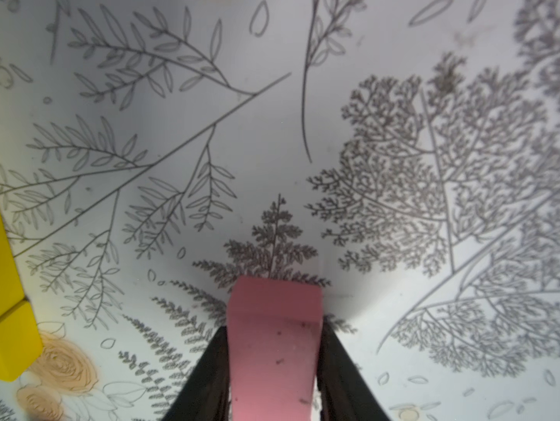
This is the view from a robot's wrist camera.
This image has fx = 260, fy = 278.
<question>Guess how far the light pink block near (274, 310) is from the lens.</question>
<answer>approx. 8.7 cm</answer>
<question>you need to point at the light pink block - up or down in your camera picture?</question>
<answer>up</answer>
